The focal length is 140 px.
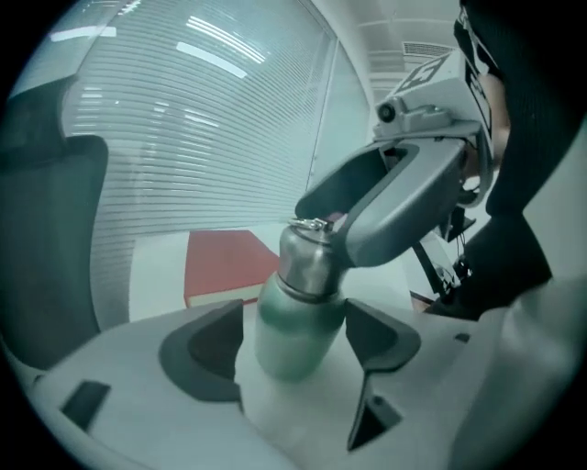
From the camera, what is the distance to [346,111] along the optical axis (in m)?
0.878

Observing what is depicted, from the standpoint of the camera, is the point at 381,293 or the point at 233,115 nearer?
the point at 381,293

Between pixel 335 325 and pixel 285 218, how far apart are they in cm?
70.0

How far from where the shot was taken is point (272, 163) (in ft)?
1.858

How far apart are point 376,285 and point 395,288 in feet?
0.183

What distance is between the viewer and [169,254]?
241 millimetres

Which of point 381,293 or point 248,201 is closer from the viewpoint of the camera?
point 381,293

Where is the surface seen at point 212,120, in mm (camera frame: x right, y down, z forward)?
(-256, -356, 323)

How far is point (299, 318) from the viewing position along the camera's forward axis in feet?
0.229

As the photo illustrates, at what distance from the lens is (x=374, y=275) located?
0.337 meters

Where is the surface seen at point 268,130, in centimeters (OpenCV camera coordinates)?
(-10.5, -42.4, 48.6)

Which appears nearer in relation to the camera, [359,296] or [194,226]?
[359,296]

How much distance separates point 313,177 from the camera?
82.9cm

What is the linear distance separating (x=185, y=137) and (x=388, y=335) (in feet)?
1.776

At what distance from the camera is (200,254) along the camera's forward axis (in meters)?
0.221

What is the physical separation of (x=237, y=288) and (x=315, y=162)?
32.76 inches

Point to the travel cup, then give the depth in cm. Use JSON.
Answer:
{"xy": [292, 335], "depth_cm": 7.1}

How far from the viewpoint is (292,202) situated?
0.754 metres
